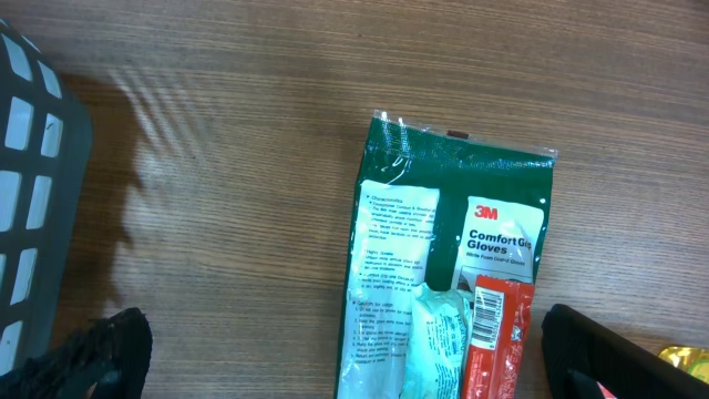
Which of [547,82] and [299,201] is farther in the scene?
[547,82]

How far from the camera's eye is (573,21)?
0.272 m

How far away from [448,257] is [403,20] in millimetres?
170

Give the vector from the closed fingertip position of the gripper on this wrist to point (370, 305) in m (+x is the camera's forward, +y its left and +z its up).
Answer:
(0.131, -0.010, -0.032)

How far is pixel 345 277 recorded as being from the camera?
231mm

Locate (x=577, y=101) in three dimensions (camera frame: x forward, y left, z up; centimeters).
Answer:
(26.9, -16.7, 7.5)

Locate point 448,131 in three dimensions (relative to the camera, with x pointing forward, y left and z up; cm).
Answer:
(25.5, -6.5, 4.9)

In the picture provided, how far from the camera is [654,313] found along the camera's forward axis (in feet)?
0.882

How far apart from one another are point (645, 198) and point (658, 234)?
2.9 cm

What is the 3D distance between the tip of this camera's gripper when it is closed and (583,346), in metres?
0.052

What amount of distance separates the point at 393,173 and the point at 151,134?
16.0 centimetres

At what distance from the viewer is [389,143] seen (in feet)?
0.754

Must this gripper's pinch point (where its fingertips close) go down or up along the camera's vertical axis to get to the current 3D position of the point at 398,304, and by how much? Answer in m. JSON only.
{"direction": "down", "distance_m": 0.033}

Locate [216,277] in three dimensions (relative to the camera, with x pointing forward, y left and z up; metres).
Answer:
(0.233, 0.091, -0.050)

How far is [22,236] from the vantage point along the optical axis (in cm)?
17.9

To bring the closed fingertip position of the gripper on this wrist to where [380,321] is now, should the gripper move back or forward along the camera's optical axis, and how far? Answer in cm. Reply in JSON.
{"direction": "forward", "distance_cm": 13.1}

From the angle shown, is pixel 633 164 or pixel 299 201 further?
pixel 633 164

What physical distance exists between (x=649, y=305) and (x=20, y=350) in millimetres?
410

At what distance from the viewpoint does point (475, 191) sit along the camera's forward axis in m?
0.237

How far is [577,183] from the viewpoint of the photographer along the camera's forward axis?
266 millimetres

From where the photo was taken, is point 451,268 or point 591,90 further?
point 591,90

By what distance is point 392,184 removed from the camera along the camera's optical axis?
23.2 centimetres

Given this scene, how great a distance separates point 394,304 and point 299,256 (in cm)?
7.0

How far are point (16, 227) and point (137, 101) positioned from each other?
101 millimetres

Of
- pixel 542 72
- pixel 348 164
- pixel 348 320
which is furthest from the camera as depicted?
pixel 542 72

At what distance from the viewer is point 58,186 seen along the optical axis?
0.204m

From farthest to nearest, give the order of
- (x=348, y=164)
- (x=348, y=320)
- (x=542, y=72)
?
(x=542, y=72)
(x=348, y=164)
(x=348, y=320)
